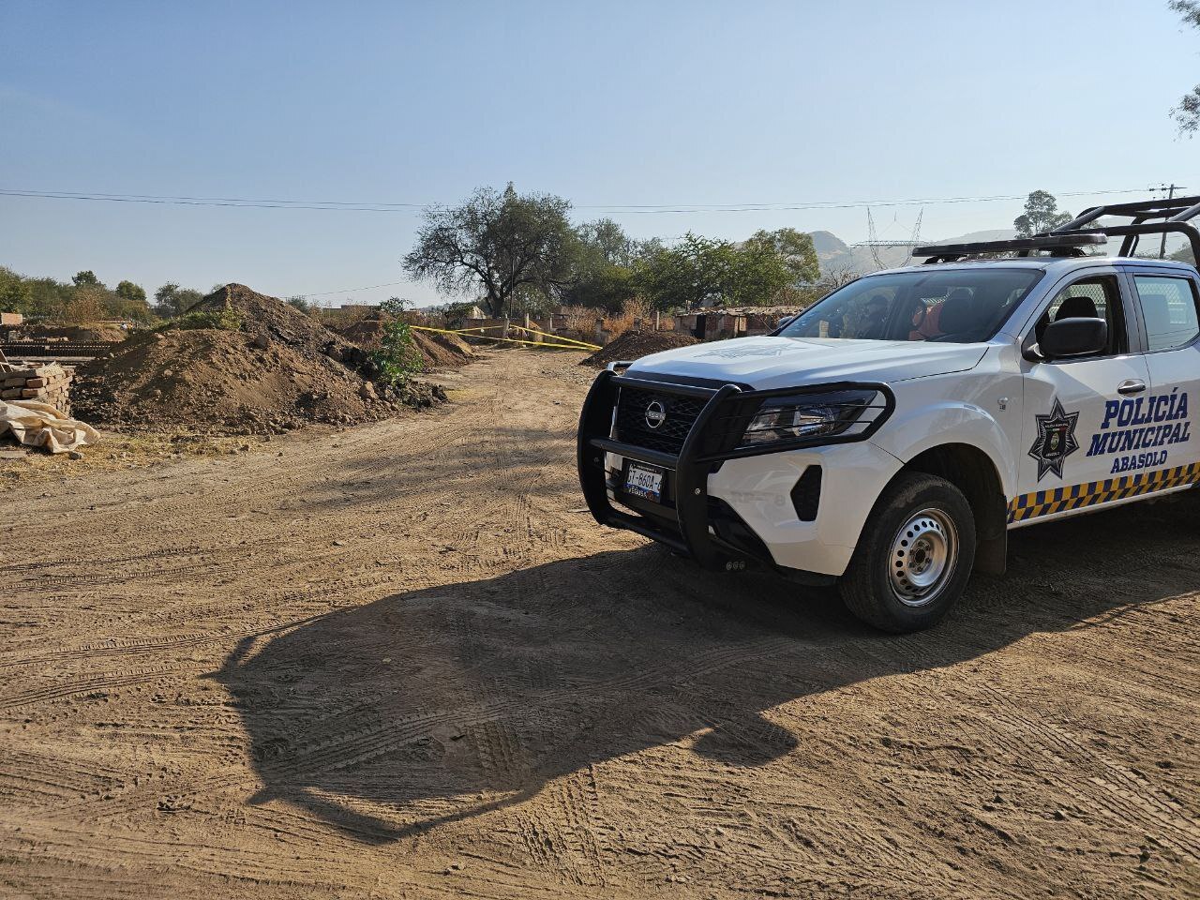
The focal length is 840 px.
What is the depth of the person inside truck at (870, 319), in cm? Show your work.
Endpoints: (878, 294), (869, 339)
Physical size ≈ 29.4 cm
Size in pixels = √((878 - 869)² + (339 - 294)²) = 46 px
Depth = focal length · physical size / size in pixels = 840 · 29.4 / 46 = 536.9 cm
